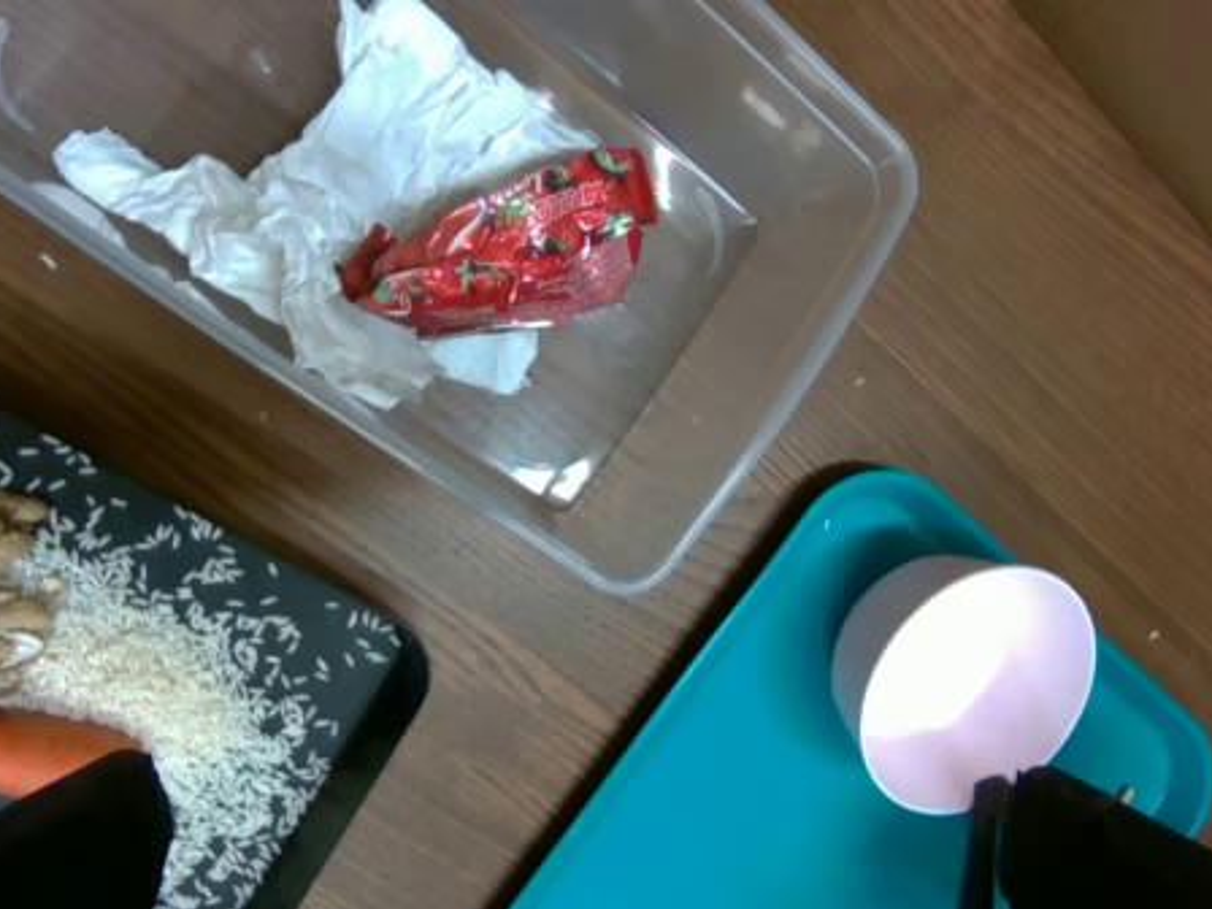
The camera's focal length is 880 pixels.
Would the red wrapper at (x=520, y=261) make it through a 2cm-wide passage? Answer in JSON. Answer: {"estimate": false}
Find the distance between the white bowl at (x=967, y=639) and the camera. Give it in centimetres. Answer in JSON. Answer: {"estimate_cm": 41.3}
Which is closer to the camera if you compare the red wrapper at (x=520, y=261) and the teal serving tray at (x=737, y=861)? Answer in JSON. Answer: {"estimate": "red wrapper"}
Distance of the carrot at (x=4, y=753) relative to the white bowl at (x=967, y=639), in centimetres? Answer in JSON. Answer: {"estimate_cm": 40.5}
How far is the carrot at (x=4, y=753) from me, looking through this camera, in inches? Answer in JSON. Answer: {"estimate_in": 12.6}
